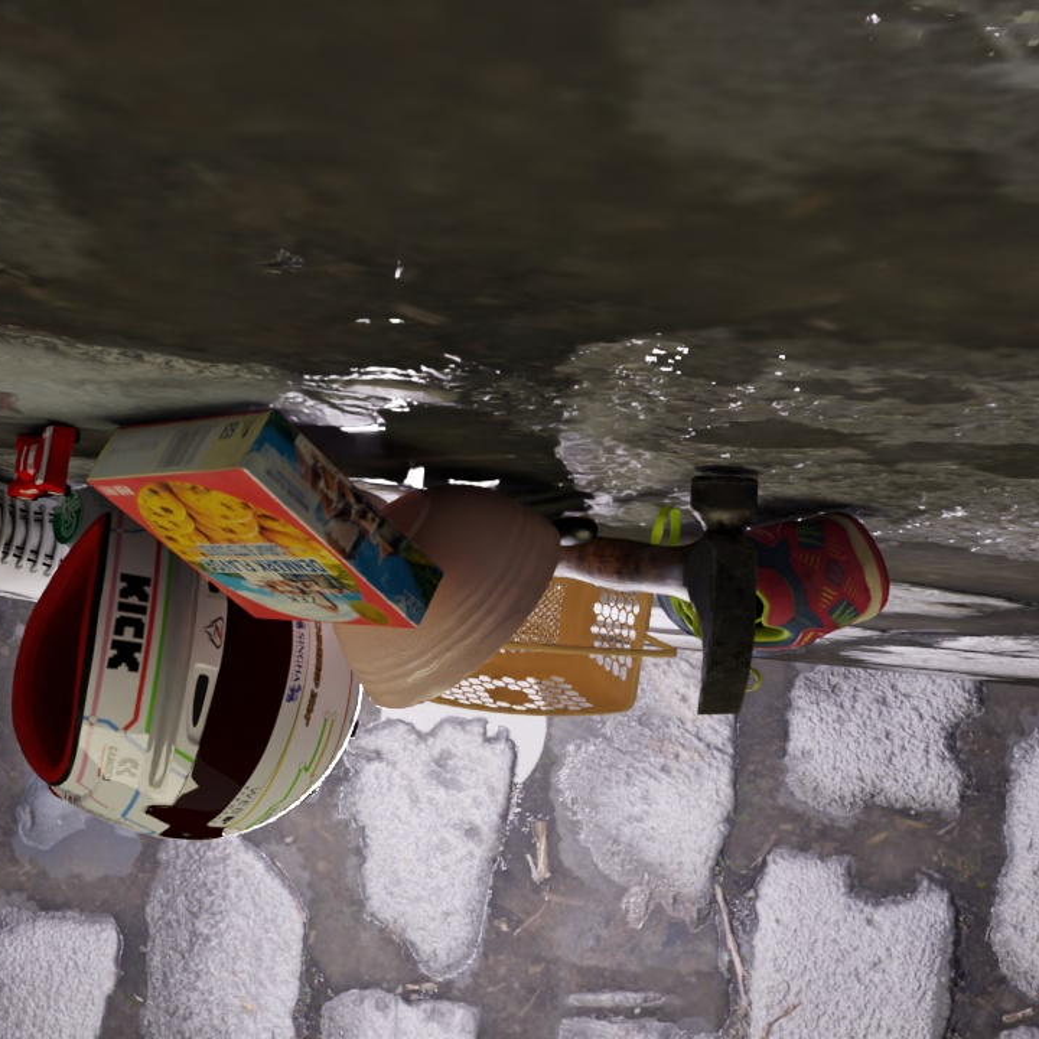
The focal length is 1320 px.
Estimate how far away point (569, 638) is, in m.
0.966
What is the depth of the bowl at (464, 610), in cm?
78.7
